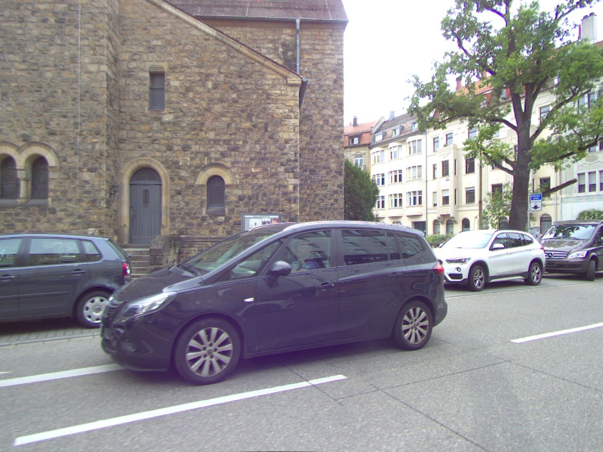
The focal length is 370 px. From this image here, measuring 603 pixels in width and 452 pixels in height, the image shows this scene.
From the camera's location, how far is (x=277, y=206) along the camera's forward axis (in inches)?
537

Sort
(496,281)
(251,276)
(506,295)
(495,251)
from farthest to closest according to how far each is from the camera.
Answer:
(496,281) → (495,251) → (506,295) → (251,276)

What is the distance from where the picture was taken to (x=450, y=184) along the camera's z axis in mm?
48399

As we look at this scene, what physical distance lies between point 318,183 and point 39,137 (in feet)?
35.3

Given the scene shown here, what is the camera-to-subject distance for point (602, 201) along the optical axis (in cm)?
3546

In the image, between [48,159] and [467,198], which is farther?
[467,198]

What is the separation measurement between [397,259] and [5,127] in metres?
13.4

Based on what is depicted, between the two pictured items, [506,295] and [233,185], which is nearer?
[506,295]

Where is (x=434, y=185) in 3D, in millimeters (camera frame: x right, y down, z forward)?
(17680, -5133, 50625)

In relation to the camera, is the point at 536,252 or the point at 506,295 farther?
the point at 536,252

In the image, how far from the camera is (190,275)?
3878mm

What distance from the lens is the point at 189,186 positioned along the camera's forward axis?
43.8 feet

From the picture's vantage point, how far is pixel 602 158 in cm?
3556

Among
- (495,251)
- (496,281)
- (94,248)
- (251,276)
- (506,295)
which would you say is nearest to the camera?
(251,276)

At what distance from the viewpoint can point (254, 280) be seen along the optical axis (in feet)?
12.7

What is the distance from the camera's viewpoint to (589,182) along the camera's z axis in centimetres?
3686

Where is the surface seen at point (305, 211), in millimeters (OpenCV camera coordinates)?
(170, -656, 16912)

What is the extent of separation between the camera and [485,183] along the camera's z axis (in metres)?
45.3

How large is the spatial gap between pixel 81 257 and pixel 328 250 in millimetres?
3963

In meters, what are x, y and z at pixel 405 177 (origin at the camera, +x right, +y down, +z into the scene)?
(15.20, -6.82, 55.45)

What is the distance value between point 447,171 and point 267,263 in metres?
49.1

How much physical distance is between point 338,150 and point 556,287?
9748mm

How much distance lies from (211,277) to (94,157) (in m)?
10.5
